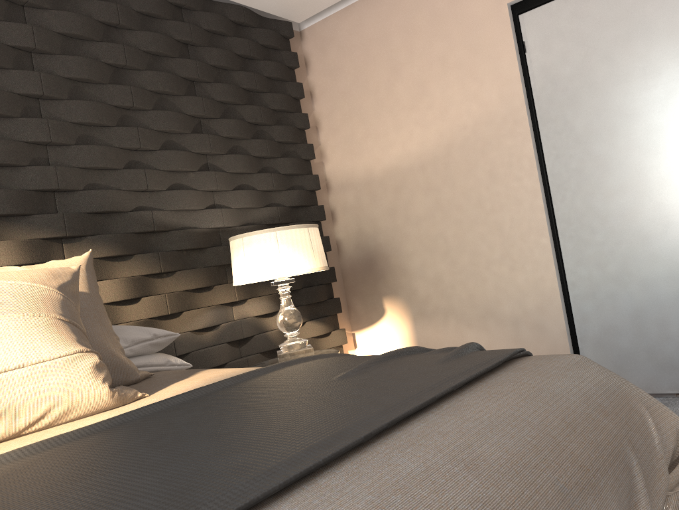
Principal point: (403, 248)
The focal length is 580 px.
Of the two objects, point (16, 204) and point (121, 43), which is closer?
point (16, 204)

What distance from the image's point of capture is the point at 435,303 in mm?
3496

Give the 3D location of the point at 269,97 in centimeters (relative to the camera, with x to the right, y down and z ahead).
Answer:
(-81, -91, 352)

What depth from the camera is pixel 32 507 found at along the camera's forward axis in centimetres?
74

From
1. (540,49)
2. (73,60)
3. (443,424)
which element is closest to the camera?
(443,424)

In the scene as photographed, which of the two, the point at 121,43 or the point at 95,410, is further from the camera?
the point at 121,43

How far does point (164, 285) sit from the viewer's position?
9.14ft

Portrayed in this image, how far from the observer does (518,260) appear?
3160 mm

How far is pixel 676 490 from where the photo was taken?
122cm

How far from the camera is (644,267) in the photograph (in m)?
2.84

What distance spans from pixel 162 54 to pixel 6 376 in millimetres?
2144

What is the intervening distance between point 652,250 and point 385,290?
161 cm

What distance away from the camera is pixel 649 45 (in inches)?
108

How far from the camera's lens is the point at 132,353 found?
83.2 inches

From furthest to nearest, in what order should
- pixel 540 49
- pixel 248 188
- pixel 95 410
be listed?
pixel 248 188, pixel 540 49, pixel 95 410

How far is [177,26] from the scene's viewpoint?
9.98 ft

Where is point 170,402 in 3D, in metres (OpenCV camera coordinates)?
(-0.50, 0.32, 1.24)

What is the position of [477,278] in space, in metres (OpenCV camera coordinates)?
(0.42, 0.17, 3.31)

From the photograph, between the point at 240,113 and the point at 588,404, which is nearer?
the point at 588,404

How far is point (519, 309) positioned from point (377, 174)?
122 cm

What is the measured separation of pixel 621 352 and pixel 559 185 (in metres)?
0.90

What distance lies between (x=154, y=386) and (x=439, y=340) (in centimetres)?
205

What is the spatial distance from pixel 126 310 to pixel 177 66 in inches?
50.5
